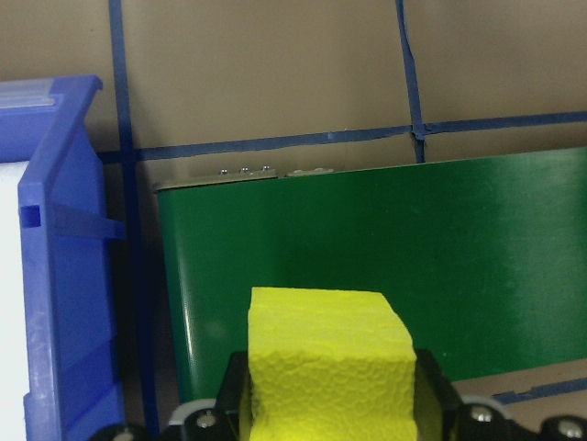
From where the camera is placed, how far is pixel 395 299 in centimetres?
28.1

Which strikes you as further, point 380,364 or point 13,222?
point 13,222

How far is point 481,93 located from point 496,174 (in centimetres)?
11.4

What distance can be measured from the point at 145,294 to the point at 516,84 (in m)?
0.364

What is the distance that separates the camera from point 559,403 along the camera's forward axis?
1.187ft

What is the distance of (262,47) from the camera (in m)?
0.357

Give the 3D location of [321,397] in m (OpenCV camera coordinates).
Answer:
(0.008, 0.061, 0.146)

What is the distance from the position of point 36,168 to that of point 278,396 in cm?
16.3

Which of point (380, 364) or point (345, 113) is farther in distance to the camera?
point (345, 113)

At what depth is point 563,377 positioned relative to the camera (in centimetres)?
36.4

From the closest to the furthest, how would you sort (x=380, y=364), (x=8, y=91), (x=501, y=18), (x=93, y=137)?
(x=380, y=364), (x=8, y=91), (x=93, y=137), (x=501, y=18)

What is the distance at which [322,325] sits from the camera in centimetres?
16.4

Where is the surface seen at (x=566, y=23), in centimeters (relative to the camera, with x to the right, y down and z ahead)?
(24.7, -18.1, 38.8)

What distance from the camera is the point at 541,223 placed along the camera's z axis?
0.977ft

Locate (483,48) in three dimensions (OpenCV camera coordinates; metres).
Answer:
(0.166, -0.154, 0.378)

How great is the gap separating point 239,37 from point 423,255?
0.761 ft

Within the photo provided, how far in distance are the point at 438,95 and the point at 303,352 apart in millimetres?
298

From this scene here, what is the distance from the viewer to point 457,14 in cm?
37.7

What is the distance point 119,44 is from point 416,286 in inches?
11.73

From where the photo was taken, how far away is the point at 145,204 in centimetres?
33.7

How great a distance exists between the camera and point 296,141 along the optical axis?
13.94 inches

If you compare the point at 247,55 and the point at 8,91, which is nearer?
the point at 8,91

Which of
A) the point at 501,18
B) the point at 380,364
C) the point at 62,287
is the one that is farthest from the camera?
the point at 501,18
